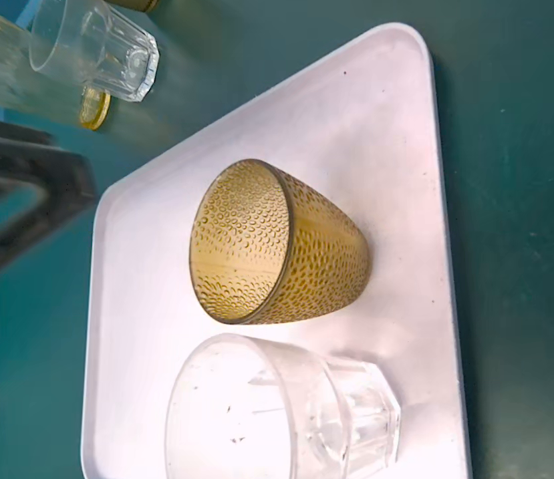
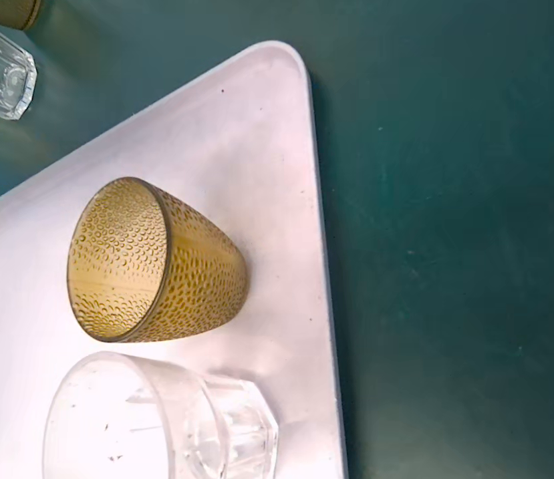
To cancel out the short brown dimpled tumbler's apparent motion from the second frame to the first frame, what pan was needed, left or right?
Right.
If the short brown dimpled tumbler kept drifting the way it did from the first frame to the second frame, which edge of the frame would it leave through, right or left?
Left.
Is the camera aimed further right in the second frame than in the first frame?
Yes.
